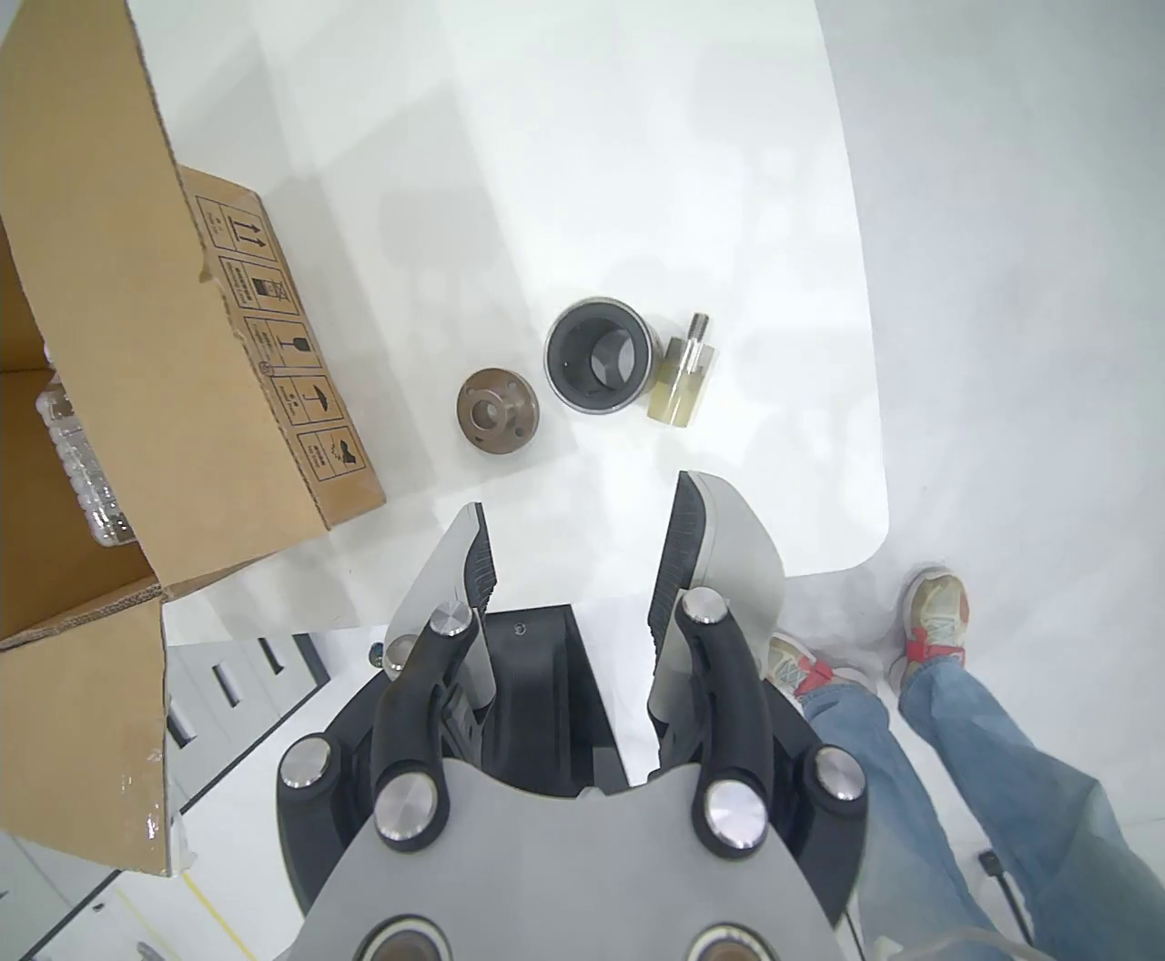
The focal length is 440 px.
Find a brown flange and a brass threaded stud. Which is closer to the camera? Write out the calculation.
Brown flange: pixel (498, 411), depth ≈ 27.8 cm
Brass threaded stud: pixel (682, 389), depth ≈ 24.8 cm
Comparison: 24.8 < 27.8
Closer: brass threaded stud
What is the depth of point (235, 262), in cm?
26.2
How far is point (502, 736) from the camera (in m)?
0.697
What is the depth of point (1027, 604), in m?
0.775
